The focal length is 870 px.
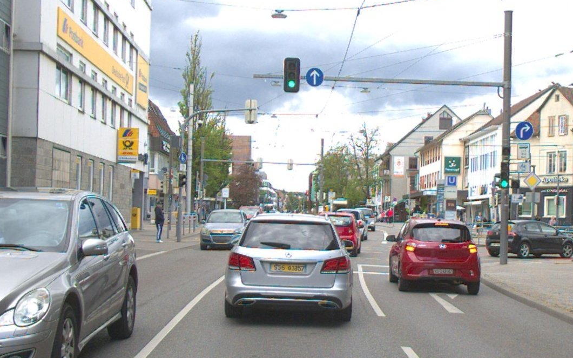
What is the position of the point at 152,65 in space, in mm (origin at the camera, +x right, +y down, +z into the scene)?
(-8347, -6707, 54868)

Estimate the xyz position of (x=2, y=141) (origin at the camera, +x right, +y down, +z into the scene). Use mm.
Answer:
(-9534, -1179, 29728)

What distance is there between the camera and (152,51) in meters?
55.2

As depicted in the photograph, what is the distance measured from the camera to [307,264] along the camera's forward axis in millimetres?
11382

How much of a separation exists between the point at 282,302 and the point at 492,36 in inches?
744

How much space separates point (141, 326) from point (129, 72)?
125 ft

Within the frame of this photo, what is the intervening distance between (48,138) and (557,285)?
64.0 feet

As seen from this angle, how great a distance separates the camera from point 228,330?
11277mm

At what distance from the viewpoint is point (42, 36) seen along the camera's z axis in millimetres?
30809

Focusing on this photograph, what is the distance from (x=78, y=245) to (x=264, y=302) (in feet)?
11.2

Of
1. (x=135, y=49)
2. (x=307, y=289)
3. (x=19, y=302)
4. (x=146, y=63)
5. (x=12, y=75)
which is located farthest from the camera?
(x=146, y=63)

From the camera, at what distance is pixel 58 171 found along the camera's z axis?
1309 inches

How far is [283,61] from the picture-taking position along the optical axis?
2749 cm

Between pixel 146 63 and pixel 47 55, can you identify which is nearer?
pixel 47 55

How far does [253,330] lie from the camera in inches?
440

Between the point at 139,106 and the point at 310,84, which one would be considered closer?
the point at 310,84

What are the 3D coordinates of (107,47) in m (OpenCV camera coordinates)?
(-8.47, -5.95, 41.85)

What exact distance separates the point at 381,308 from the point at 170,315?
3686 mm

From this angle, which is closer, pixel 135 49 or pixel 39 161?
pixel 39 161

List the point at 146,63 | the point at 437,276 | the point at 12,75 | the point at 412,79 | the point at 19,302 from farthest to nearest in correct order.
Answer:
the point at 146,63 > the point at 12,75 > the point at 412,79 > the point at 437,276 > the point at 19,302

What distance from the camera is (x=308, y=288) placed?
1134 cm

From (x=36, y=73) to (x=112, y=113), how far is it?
1255 centimetres

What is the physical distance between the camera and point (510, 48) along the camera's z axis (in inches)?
1097
